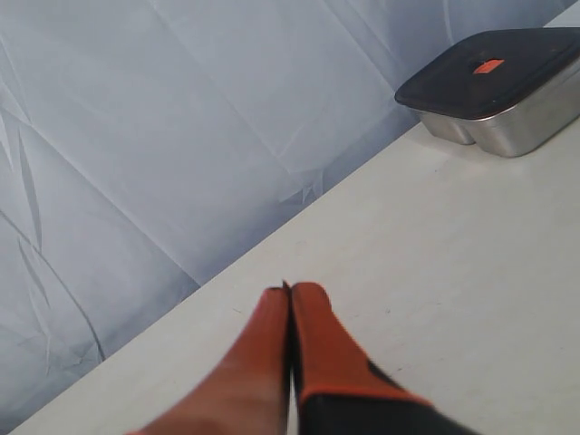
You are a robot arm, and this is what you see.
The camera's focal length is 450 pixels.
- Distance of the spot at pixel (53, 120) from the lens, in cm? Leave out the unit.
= 62.0
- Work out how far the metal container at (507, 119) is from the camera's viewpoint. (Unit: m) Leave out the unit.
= 0.429
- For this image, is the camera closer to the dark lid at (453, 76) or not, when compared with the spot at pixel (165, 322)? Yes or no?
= yes
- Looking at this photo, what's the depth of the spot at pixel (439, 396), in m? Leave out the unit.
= 0.311
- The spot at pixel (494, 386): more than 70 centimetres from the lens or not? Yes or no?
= no
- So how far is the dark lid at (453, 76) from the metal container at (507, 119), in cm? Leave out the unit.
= 13.3
